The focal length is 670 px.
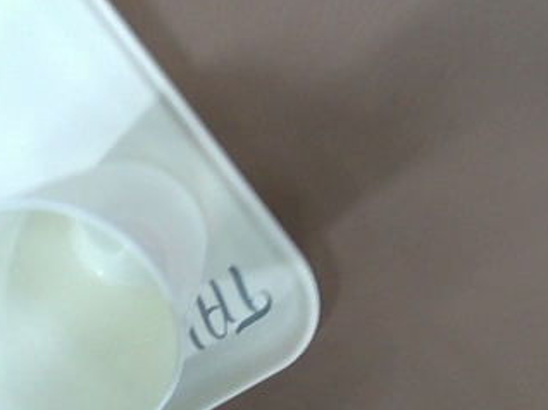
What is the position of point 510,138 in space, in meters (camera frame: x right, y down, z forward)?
(0.082, -0.023, 0.234)

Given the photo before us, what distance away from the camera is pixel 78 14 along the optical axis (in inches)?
9.14

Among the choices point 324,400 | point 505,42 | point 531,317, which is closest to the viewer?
point 505,42

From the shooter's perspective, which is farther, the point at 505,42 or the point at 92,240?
the point at 92,240

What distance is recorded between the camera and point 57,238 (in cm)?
26.0

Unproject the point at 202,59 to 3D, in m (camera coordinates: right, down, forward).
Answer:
(-0.025, -0.051, 0.238)

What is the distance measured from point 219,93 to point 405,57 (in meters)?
0.07

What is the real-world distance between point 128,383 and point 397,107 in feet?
0.44

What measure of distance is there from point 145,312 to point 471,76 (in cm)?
15.0

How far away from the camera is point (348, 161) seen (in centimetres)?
24.3

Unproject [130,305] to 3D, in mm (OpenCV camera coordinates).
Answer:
(-58, 40, 264)

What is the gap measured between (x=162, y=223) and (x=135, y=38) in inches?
2.63

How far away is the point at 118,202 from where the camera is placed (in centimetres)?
24.0

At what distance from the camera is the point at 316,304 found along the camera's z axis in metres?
0.26

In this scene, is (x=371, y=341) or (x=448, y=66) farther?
(x=371, y=341)

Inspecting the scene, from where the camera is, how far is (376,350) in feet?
0.87

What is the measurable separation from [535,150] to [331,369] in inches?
4.52

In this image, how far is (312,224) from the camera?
252 millimetres

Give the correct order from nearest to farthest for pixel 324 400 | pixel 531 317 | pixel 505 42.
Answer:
pixel 505 42, pixel 531 317, pixel 324 400

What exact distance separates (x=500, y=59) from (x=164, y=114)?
4.61 inches

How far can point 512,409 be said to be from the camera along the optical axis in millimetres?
267

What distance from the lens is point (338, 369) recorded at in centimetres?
27.0
